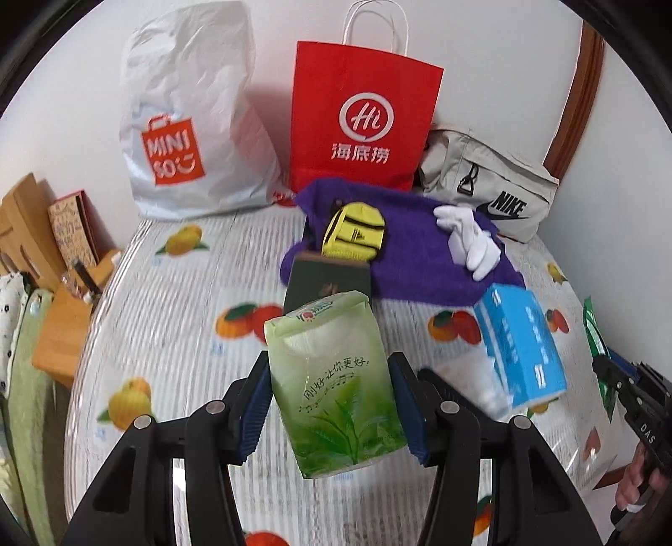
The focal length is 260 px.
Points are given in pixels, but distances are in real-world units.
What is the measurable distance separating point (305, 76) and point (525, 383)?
474 millimetres

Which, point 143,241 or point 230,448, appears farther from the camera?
point 143,241

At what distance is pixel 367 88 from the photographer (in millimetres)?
290

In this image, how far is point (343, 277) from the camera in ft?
0.805

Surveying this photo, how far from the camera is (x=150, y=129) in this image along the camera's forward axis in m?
0.214

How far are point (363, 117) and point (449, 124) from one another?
16.7 cm

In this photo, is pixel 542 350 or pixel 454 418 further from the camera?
pixel 542 350

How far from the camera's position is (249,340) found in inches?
10.23

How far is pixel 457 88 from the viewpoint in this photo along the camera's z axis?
0.371 m

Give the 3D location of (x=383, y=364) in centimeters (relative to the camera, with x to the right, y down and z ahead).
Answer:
(2.2, 3.2, 10.8)

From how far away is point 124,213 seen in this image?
479mm

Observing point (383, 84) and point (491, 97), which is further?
point (491, 97)

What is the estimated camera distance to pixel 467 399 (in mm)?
231

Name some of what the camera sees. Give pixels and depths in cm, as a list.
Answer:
- fruit-print table (177, 294): 28.0 cm
- soft pale-green tissue pack (336, 387): 9.9 cm
- red paper shopping bag (361, 122): 33.6 cm

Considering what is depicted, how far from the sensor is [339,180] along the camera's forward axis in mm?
408

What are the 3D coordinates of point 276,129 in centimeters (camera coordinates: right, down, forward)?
(-10.6, -30.7, 41.1)

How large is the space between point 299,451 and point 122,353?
0.264 metres

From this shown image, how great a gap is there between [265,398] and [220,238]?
30.7 centimetres
